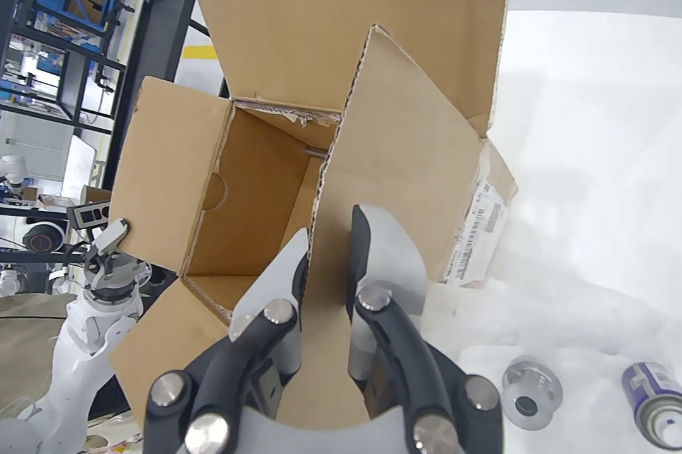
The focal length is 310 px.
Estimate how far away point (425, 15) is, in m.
0.153
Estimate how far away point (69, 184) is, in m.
1.884
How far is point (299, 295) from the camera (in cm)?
9.5
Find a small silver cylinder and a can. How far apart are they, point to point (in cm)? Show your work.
Small silver cylinder: at (530, 392), depth ≈ 29.3 cm
Can: at (661, 404), depth ≈ 21.3 cm
Gap in the image plane ≈ 6.5 cm
Depth gap = 29.3 - 21.3 = 8.0 cm
Total distance = √(gap in the image plane² + depth gap²) = √(6.5² + 8.0²) = 10.3 cm
